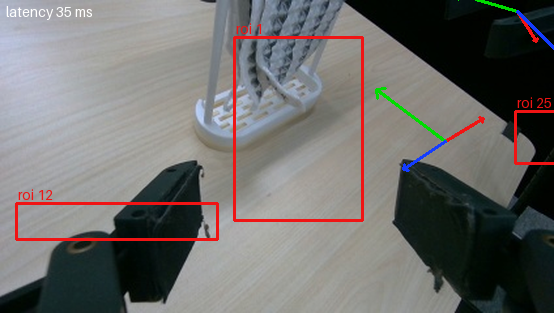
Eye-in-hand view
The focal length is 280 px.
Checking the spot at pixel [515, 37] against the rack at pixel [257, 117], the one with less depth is the spot at pixel [515, 37].
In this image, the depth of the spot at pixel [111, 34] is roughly 346 mm.
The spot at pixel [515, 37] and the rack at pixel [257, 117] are 219 mm apart.
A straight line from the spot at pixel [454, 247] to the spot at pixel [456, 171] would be 349 mm long.
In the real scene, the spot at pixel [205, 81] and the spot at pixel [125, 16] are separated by 152 mm, point to point.
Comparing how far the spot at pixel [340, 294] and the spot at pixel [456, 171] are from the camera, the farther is the spot at pixel [456, 171].
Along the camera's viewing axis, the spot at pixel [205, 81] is 340 mm out.
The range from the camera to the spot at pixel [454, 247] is 69 mm.
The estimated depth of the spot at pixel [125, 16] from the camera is 371 mm.
